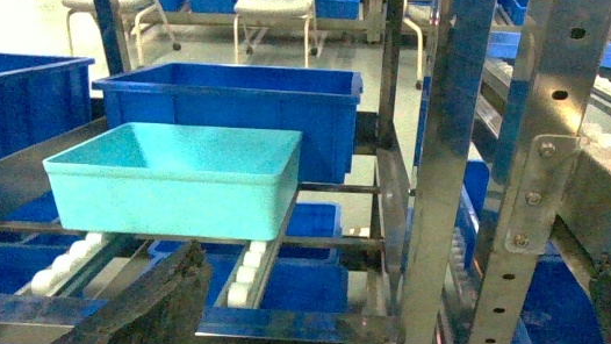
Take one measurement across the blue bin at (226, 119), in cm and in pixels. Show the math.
Actual size ≈ 45.7 cm
Edge pixels: (106, 111), (354, 128)
Apparent size = sqrt((354 - 106)^2 + (128 - 111)^2) = 249 px
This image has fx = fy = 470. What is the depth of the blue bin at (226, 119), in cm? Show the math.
Distance = focal length * actual size / apparent size = 470 * 45.7 / 249 = 86.3 cm
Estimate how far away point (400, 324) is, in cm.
48.1
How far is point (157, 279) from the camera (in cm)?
8.3
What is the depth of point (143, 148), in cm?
85.3
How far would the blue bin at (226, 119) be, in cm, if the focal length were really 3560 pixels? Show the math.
Distance = focal length * actual size / apparent size = 3560 * 45.7 / 249 = 653.4 cm
